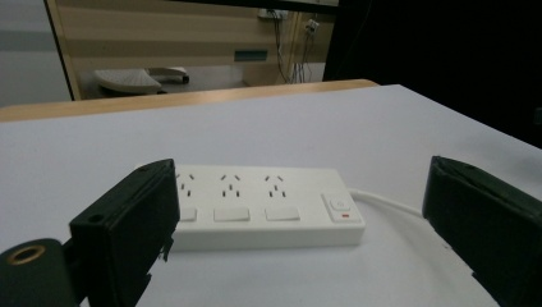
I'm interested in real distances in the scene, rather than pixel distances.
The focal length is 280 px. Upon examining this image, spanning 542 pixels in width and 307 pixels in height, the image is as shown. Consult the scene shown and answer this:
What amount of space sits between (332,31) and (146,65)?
3.409 feet

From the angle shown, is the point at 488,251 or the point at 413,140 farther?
the point at 413,140

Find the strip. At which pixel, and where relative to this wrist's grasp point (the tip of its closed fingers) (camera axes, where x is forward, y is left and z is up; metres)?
(265, 209), offset (0.136, 0.015, -0.042)

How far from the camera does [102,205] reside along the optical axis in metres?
0.065

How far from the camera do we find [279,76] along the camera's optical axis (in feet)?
5.863

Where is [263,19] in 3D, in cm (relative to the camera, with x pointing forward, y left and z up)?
(150.5, 4.0, 72.9)

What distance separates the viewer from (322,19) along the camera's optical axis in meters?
1.673

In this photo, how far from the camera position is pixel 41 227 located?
22.7 centimetres

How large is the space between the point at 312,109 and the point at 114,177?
34.2cm

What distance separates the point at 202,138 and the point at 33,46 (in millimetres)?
1144

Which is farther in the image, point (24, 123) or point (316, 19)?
point (316, 19)

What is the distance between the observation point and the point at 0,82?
1.067 m

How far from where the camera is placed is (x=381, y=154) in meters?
0.410

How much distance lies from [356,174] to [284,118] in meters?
0.161

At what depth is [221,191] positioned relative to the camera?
260 mm

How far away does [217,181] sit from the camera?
0.890 ft

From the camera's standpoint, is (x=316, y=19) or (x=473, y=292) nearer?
(x=473, y=292)

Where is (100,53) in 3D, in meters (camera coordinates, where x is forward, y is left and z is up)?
(1.237, 0.768, 0.452)
